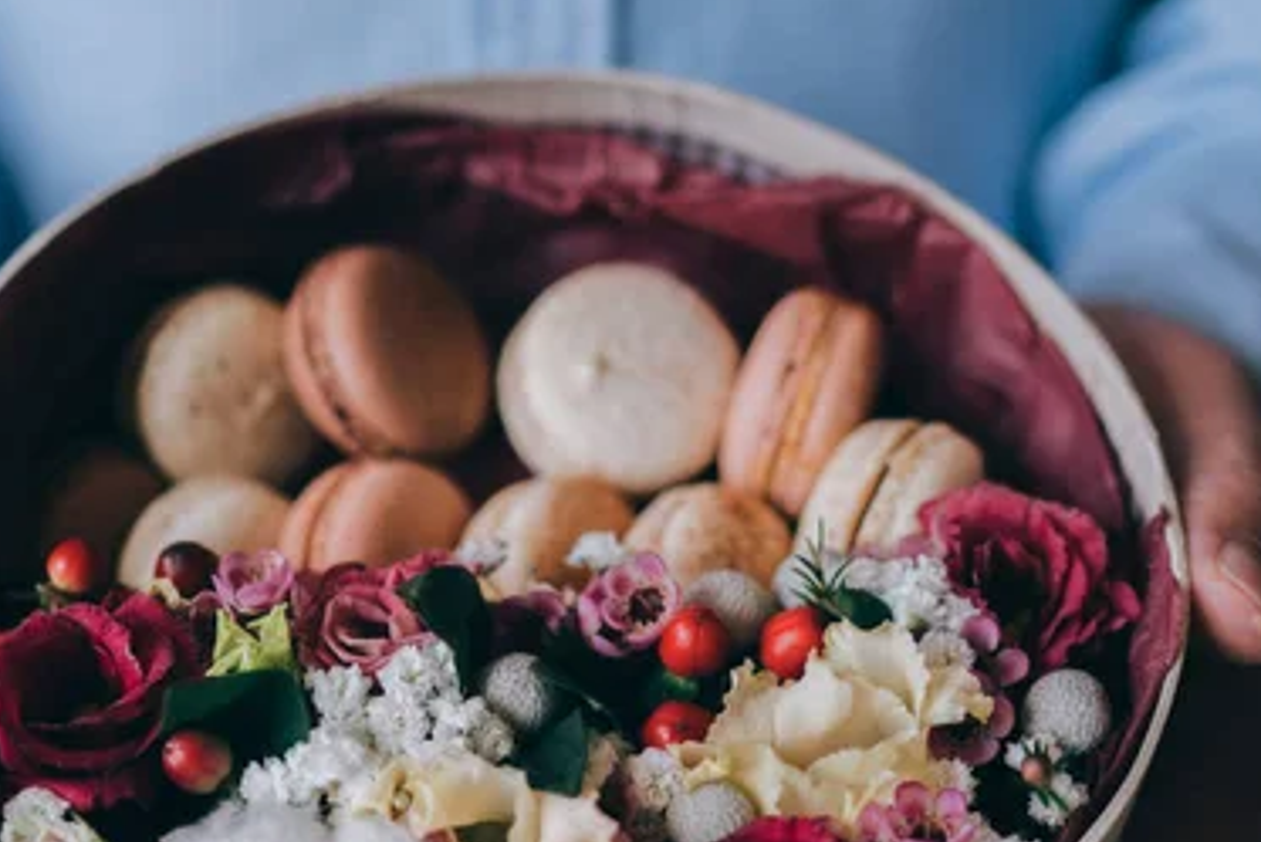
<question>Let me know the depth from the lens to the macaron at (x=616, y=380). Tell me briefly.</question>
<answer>The scene depth at the macaron at (x=616, y=380) is 489 mm.</answer>
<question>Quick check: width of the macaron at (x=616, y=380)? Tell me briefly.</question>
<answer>In reality, the macaron at (x=616, y=380) is 43 mm wide.</answer>
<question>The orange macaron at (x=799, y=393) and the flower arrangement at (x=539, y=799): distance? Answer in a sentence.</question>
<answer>The real-world distance between the orange macaron at (x=799, y=393) and the flower arrangement at (x=539, y=799) is approximately 107 mm.</answer>
